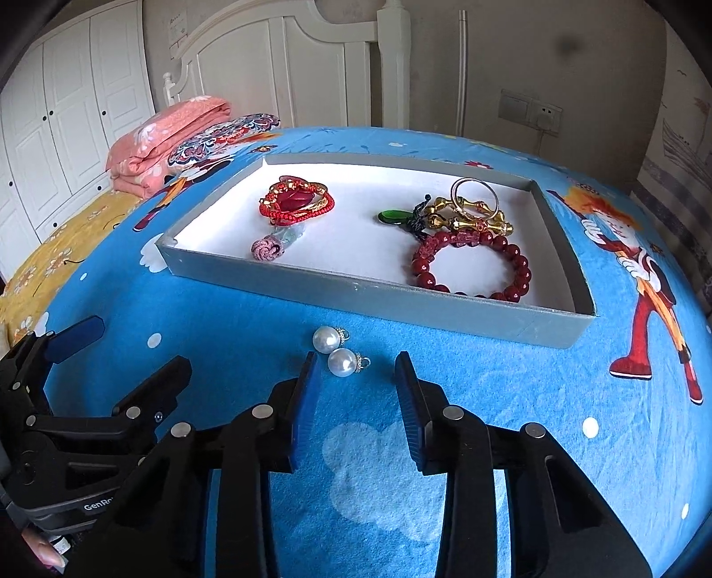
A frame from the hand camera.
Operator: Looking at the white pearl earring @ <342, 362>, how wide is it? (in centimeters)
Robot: about 1.7 cm
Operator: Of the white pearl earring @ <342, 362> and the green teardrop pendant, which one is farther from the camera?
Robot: the green teardrop pendant
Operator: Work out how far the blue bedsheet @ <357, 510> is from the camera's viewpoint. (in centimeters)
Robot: about 8.7 cm
